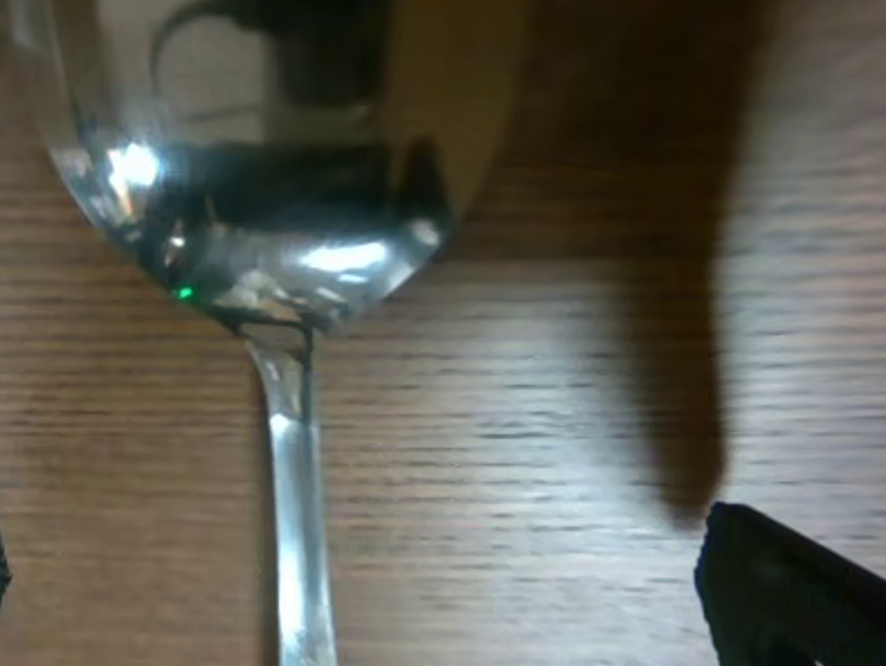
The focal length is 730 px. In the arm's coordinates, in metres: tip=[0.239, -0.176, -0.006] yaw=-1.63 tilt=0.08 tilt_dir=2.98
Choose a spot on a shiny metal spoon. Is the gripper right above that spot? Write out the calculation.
Shiny metal spoon: at (230, 10)
Where the gripper would land: (341, 503)
Gap right in the image ≈ -0.010 m
Gap up in the image ≈ 0.066 m
Image right, in the arm's axes = (cos(yaw), sin(yaw)) = (cos(-1.63), sin(-1.63)) = (-0.059, -0.998)
Image up, in the arm's axes = (-sin(yaw), cos(yaw)) = (0.998, -0.059)
Move = gap right * image right + gap up * image up = -0.010 * (-0.059, -0.998) + 0.066 * (0.998, -0.059) = (0.066, 0.006) m
Goal = tip + move = (0.239, -0.176) + (0.066, 0.006) = (0.305, -0.170) m
Distance to move = sqrt(0.066^2 + 0.006^2) = 0.066 m
Lined up (within 0.02 m)? 0.066 >= 0.02, so no
